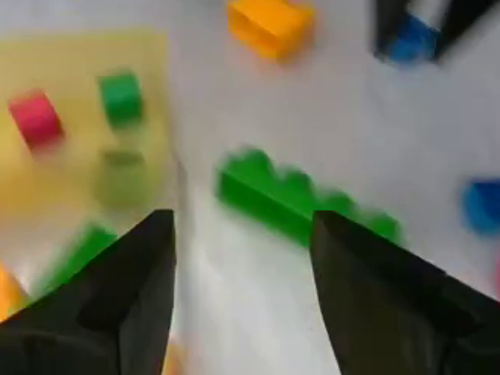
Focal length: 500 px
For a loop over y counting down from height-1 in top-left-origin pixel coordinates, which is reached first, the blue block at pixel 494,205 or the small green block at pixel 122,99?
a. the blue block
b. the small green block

a

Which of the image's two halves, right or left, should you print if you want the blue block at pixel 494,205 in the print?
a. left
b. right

b

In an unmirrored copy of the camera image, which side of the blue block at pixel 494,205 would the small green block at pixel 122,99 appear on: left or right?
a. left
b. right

a

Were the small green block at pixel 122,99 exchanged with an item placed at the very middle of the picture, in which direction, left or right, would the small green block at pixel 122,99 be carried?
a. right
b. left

a

